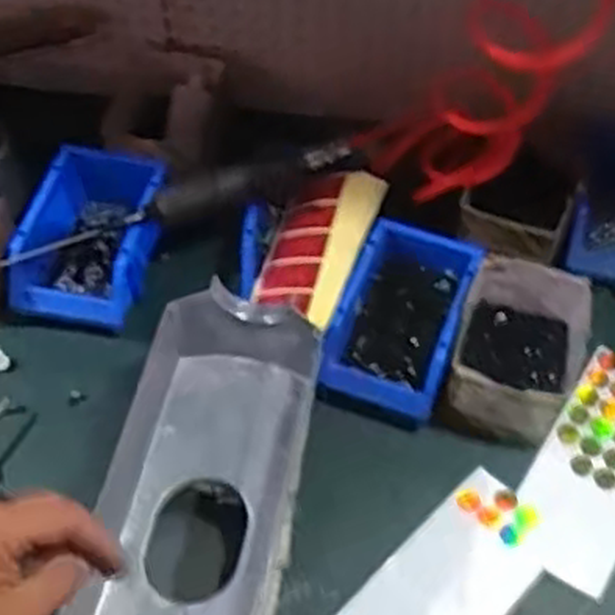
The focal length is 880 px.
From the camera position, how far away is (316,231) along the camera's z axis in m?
0.885

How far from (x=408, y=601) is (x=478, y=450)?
15.9 cm

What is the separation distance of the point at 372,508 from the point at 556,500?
0.562 feet

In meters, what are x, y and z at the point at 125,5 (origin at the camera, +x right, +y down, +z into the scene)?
(-0.195, -0.328, 0.987)

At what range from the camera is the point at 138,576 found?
68.7cm

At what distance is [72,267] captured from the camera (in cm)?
94.7

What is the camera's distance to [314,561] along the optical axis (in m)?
0.765

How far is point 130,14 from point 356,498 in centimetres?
58.4

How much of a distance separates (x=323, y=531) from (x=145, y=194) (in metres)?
0.388

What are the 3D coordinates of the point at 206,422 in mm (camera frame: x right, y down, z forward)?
(-87, 101, 782)

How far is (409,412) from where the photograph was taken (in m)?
0.835

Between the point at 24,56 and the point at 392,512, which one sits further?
the point at 24,56

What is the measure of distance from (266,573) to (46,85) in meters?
0.656

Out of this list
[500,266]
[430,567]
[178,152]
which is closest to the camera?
[430,567]

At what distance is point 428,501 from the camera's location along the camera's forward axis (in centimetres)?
79.5

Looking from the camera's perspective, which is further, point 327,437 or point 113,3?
point 113,3

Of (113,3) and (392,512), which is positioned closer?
(392,512)

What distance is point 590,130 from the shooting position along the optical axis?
1008 mm

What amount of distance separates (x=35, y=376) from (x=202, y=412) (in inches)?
7.79

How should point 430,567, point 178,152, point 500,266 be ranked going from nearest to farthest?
point 430,567 < point 500,266 < point 178,152

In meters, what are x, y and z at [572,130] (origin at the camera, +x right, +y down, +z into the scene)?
(0.311, -0.208, 1.009)

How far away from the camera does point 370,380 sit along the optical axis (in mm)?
833

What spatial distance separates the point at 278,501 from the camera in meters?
0.731
